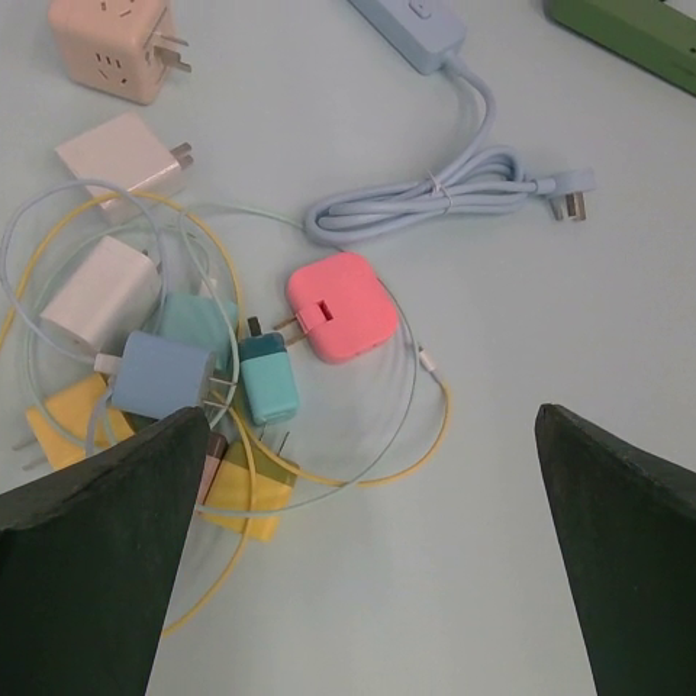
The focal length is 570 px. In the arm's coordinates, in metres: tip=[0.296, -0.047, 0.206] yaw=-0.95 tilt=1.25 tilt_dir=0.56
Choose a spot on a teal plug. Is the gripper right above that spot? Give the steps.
Teal plug: at (267, 380)
Going straight down, the gripper lands at: (316, 493)
Error right in the image ≈ -0.030 m
Error up in the image ≈ 0.054 m
Image right, in the arm's axes = (cos(yaw), sin(yaw)) = (cos(-0.95), sin(-0.95)) = (0.582, -0.813)
Image up, in the arm's axes = (-sin(yaw), cos(yaw)) = (0.813, 0.582)
Move = error right × image right + error up × image up = -0.030 × (0.582, -0.813) + 0.054 × (0.813, 0.582) = (0.026, 0.056) m
Goal = tip + move = (0.296, -0.047) + (0.026, 0.056) = (0.322, 0.009) m
Length of the move = √(0.026² + 0.056²) = 0.062 m
Lined up (within 0.02 m)? 0.062 ≥ 0.02, so no
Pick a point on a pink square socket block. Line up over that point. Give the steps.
Pink square socket block: at (340, 308)
Going straight down, the gripper lands at: (316, 493)
Error right in the image ≈ 0.010 m
Error up in the image ≈ 0.111 m
Image right, in the arm's axes = (cos(yaw), sin(yaw)) = (cos(-0.95), sin(-0.95)) = (0.582, -0.813)
Image up, in the arm's axes = (-sin(yaw), cos(yaw)) = (0.813, 0.582)
Move = error right × image right + error up × image up = 0.010 × (0.582, -0.813) + 0.111 × (0.813, 0.582) = (0.096, 0.056) m
Goal = tip + move = (0.296, -0.047) + (0.096, 0.056) = (0.392, 0.009) m
Length of the move = √(0.096² + 0.056²) = 0.111 m
Lined up to begin with (within 0.02 m)? 0.111 ≥ 0.02, so no
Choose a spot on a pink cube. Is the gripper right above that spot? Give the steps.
Pink cube: at (113, 48)
Going straight down, the gripper lands at: (316, 493)
Error right in the image ≈ -0.135 m
Error up in the image ≈ 0.256 m
Image right, in the arm's axes = (cos(yaw), sin(yaw)) = (cos(-0.95), sin(-0.95)) = (0.582, -0.813)
Image up, in the arm's axes = (-sin(yaw), cos(yaw)) = (0.813, 0.582)
Move = error right × image right + error up × image up = -0.135 × (0.582, -0.813) + 0.256 × (0.813, 0.582) = (0.130, 0.259) m
Goal = tip + move = (0.296, -0.047) + (0.130, 0.259) = (0.426, 0.212) m
Length of the move = √(0.130² + 0.259²) = 0.290 m
Lined up (within 0.02 m)? 0.290 ≥ 0.02, so no
